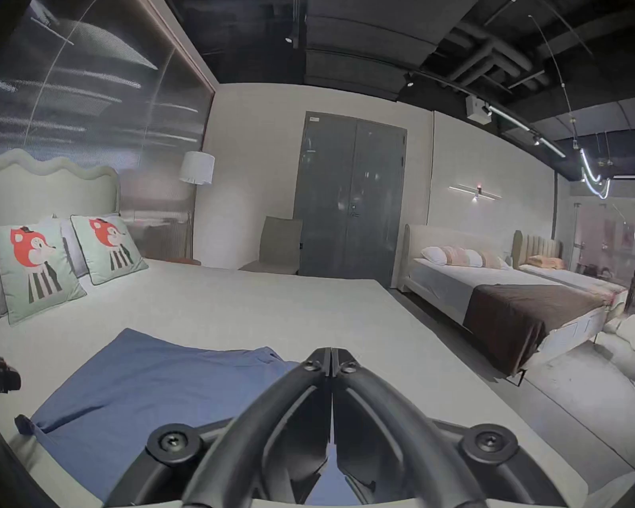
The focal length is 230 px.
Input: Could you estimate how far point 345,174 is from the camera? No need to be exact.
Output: The camera is 284 cm from point 345,174.
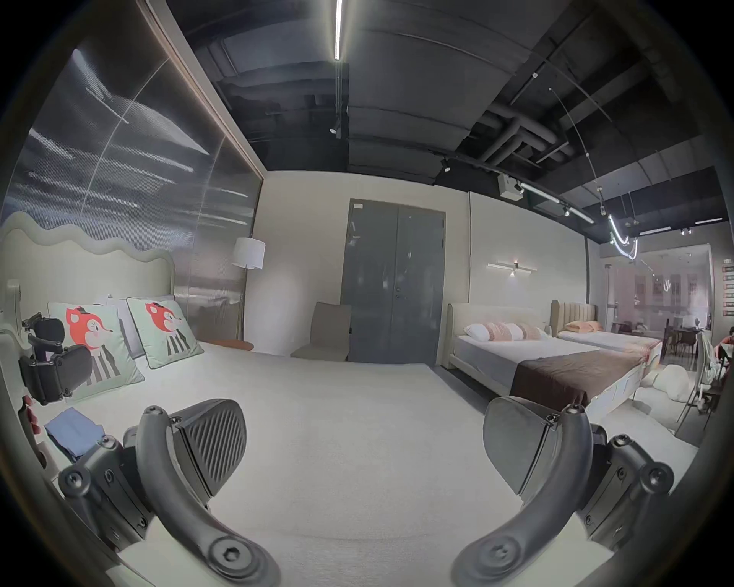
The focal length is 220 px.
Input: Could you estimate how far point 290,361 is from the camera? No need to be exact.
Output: The camera is 122 cm from point 290,361.
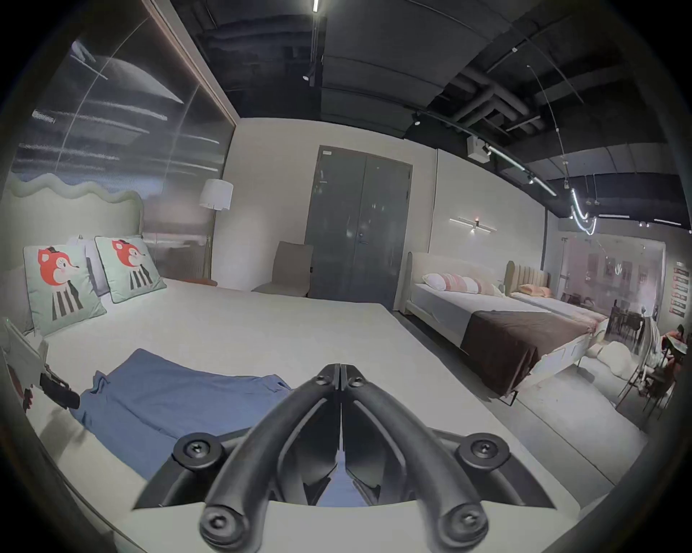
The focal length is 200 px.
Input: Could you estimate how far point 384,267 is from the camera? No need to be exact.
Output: The camera is 301 cm from point 384,267.
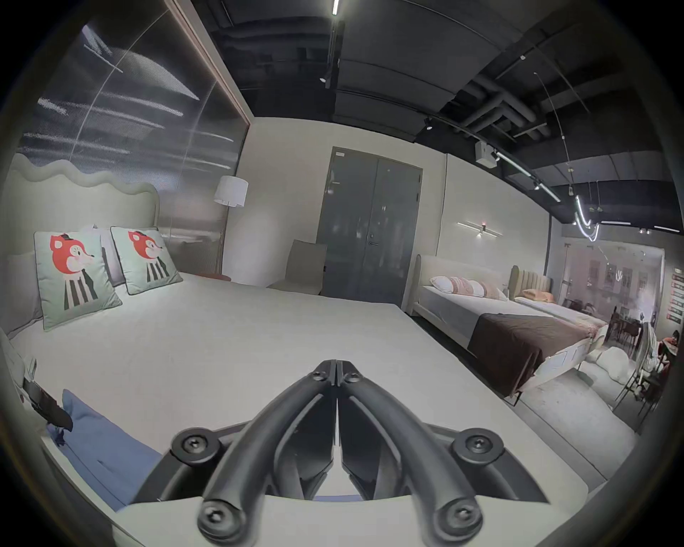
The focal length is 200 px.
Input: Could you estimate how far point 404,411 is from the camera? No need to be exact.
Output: The camera is 6 cm from point 404,411.
